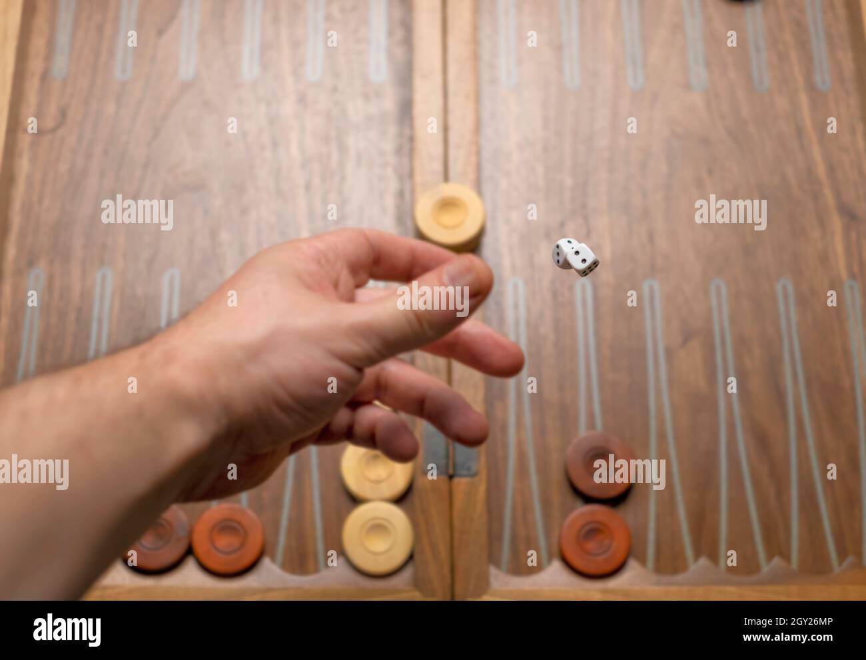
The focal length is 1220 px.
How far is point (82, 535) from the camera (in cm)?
35.2
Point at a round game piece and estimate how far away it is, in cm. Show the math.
Position in the image: (374, 475)
Endpoints: (340, 464), (409, 485)
Size in pixels = sqrt((409 - 340)**2 + (485 - 464)**2) = 72 px
True size ~ 3.0 cm
Distance from the camera = focal length * true size / size in pixels = 1220 * 3.0 / 72 = 50.8 cm
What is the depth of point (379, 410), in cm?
46.2
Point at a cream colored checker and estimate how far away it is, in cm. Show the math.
Position in the image: (378, 538)
Endpoints: (372, 501), (383, 574)
Size in pixels = sqrt((383 - 372)**2 + (574 - 501)**2) = 74 px
True size ~ 3.0 cm
Distance from the camera = focal length * true size / size in pixels = 1220 * 3.0 / 74 = 49.5 cm
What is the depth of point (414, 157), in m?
0.53
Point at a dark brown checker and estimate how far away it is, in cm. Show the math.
Position in the image: (162, 542)
Endpoints: (138, 570), (185, 513)
Size in pixels = sqrt((185 - 138)**2 + (570 - 513)**2) = 74 px
True size ~ 3.0 cm
Distance from the camera = focal length * true size / size in pixels = 1220 * 3.0 / 74 = 49.5 cm
